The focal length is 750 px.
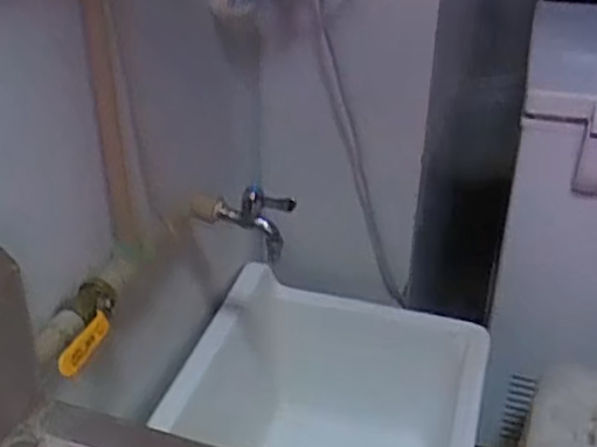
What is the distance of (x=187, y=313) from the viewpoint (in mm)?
1124

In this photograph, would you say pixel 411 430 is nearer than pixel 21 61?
No

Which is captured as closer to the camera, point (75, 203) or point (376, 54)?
point (75, 203)

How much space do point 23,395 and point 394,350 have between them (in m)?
0.761

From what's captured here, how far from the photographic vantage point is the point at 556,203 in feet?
4.156

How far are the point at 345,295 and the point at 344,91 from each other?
1.257 feet

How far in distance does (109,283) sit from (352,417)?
609 millimetres

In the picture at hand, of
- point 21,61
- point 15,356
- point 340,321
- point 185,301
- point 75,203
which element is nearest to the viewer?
point 15,356

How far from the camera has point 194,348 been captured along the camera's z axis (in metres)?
1.177

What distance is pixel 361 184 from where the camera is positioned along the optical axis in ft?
6.634

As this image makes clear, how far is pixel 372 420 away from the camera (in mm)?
1254

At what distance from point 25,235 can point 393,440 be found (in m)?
0.766

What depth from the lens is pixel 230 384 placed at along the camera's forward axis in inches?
47.63

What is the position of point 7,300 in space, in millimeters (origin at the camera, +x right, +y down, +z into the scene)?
(-221, 59, 556)

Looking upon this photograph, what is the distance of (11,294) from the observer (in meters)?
0.558

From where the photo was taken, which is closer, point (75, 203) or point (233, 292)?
point (75, 203)

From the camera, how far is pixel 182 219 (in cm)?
89.2

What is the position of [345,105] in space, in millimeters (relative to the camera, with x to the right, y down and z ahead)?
(90, -227, 1442)

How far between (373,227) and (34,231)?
1642 mm

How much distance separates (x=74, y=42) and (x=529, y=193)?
32.04 inches

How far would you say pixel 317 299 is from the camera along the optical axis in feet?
4.121

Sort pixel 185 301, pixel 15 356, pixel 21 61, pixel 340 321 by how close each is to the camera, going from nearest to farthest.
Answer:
pixel 15 356 < pixel 21 61 < pixel 185 301 < pixel 340 321

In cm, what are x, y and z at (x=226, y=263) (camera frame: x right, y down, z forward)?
(-11.2, 6.1, 114.6)
